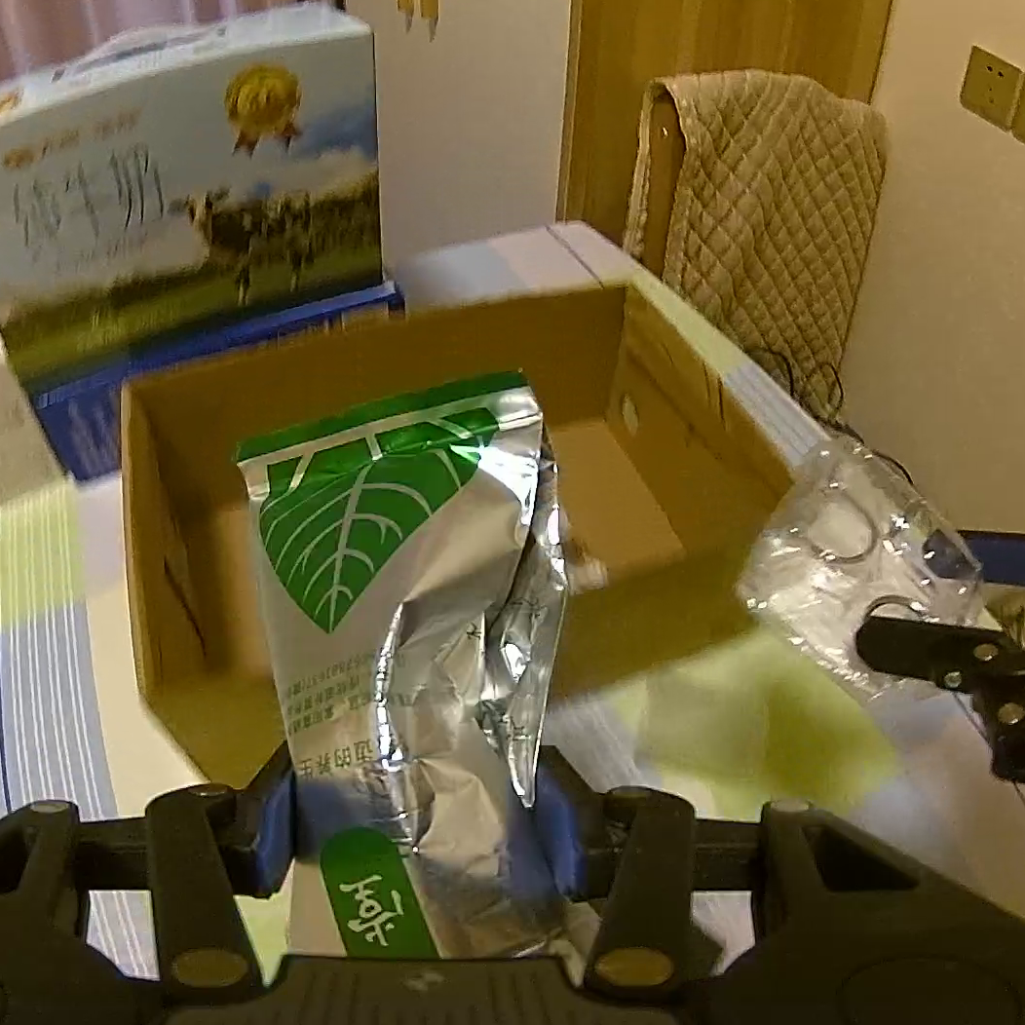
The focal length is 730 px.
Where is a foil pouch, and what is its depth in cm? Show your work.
Location: (407, 522)
Edge pixels: (279, 698), (553, 656)
Span in the image = √((553 − 279)² + (698 − 656)²) = 277 px
Physical span ≈ 5.1 cm
Depth = focal length × physical span / span in the image = 730 × 5.1 / 277 = 13.4 cm
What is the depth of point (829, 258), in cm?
80.5
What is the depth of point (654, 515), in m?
0.486
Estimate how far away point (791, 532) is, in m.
0.211
